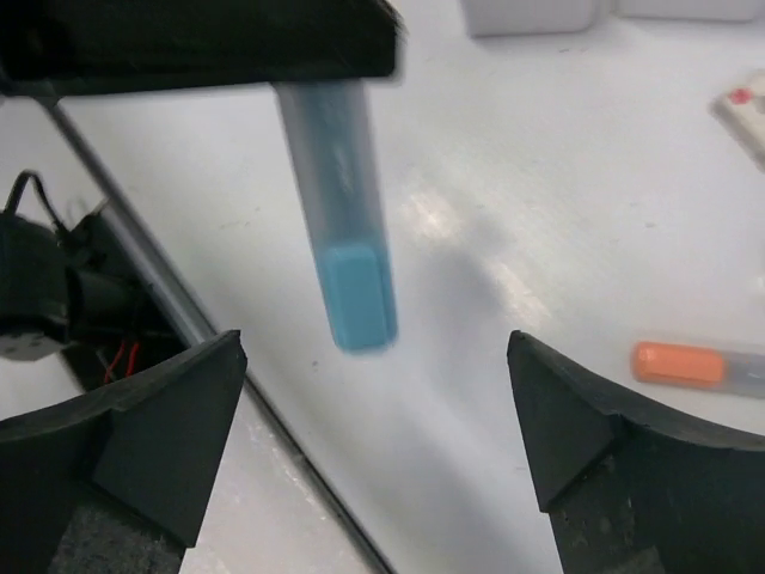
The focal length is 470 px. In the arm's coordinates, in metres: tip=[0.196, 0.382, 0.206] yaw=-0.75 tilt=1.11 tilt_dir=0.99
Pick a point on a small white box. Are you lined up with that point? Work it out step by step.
Small white box: at (556, 20)
Going straight down, the gripper lands at: (377, 344)
Error right in the image ≈ 0.071 m
Error up in the image ≈ 0.237 m
Image right, in the arm's axes = (cos(yaw), sin(yaw)) = (cos(-0.75), sin(-0.75)) = (0.732, -0.682)
Image up, in the arm's axes = (-sin(yaw), cos(yaw)) = (0.682, 0.732)
Move = error right * image right + error up * image up = 0.071 * (0.732, -0.682) + 0.237 * (0.682, 0.732) = (0.214, 0.125) m
Target = tip + move = (0.196, 0.382) + (0.214, 0.125) = (0.410, 0.507) m
Distance to move = sqrt(0.214^2 + 0.125^2) = 0.248 m
Lined up (within 0.02 m)? 0.248 >= 0.02, so no
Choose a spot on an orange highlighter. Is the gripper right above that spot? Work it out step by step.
Orange highlighter: at (678, 365)
Going straight down, the gripper lands at: (377, 344)
Error right in the image ≈ 0.123 m
Error up in the image ≈ -0.002 m
Image right, in the arm's axes = (cos(yaw), sin(yaw)) = (cos(-0.75), sin(-0.75)) = (0.732, -0.682)
Image up, in the arm's axes = (-sin(yaw), cos(yaw)) = (0.682, 0.732)
Move = error right * image right + error up * image up = 0.123 * (0.732, -0.682) + (-0.002) * (0.682, 0.732) = (0.089, -0.085) m
Target = tip + move = (0.196, 0.382) + (0.089, -0.085) = (0.285, 0.297) m
Distance to move = sqrt(0.089^2 + (-0.085)^2) = 0.123 m
Lined up (within 0.02 m)? 0.123 >= 0.02, so no
